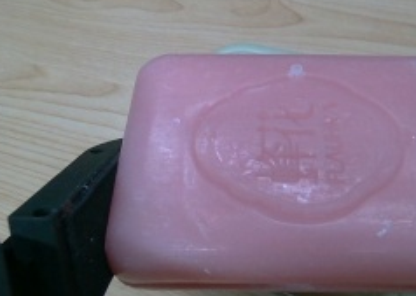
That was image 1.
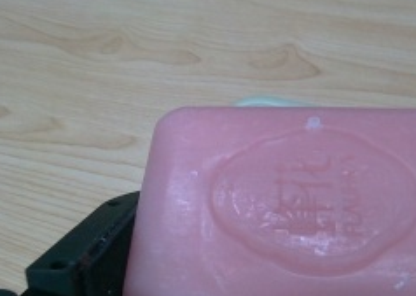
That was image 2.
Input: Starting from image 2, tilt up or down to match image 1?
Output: Down.
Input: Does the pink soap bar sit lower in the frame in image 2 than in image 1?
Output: Yes.
